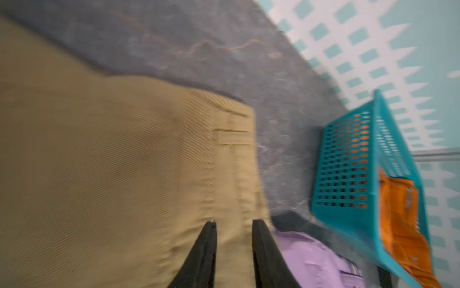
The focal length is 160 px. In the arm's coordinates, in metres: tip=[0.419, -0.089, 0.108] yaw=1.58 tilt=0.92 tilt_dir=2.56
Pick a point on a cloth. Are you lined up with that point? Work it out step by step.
Cloth: pixel (128, 161)
Going straight down, the gripper lands at: (188, 214)
Gap right in the image ≈ -0.053 m
Gap up in the image ≈ 0.042 m
Image right, in the arm's axes = (cos(yaw), sin(yaw)) = (cos(1.58), sin(1.58)) = (-0.009, 1.000)
Image up, in the arm's axes = (-sin(yaw), cos(yaw)) = (-1.000, -0.009)
Move = gap right · image right + gap up · image up = -0.053 · (-0.009, 1.000) + 0.042 · (-1.000, -0.009) = (-0.042, -0.053) m
Goal = tip + move = (0.419, -0.089) + (-0.042, -0.053) = (0.377, -0.142) m
Distance to move = √((-0.042)² + (-0.053)²) = 0.068 m
Lined up (within 0.02 m)? 0.068 ≥ 0.02, so no
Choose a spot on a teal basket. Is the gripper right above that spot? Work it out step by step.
Teal basket: pixel (363, 144)
Going straight down, the gripper lands at: (188, 214)
Gap right in the image ≈ 0.268 m
Gap up in the image ≈ 0.085 m
Image right, in the arm's axes = (cos(yaw), sin(yaw)) = (cos(1.58), sin(1.58)) = (-0.009, 1.000)
Image up, in the arm's axes = (-sin(yaw), cos(yaw)) = (-1.000, -0.009)
Move = gap right · image right + gap up · image up = 0.268 · (-0.009, 1.000) + 0.085 · (-1.000, -0.009) = (-0.087, 0.267) m
Goal = tip + move = (0.419, -0.089) + (-0.087, 0.267) = (0.332, 0.178) m
Distance to move = √((-0.087)² + 0.267²) = 0.281 m
Lined up (within 0.02 m)? 0.281 ≥ 0.02, so no
